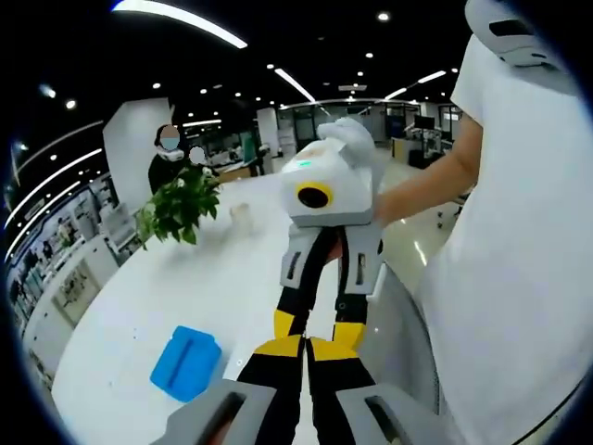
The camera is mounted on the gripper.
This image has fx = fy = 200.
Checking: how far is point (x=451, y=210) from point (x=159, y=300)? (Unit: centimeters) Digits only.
321.0

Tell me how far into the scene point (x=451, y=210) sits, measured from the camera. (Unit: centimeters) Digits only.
227.8

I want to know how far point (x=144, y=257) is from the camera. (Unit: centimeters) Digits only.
76.0

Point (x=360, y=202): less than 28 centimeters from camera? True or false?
True

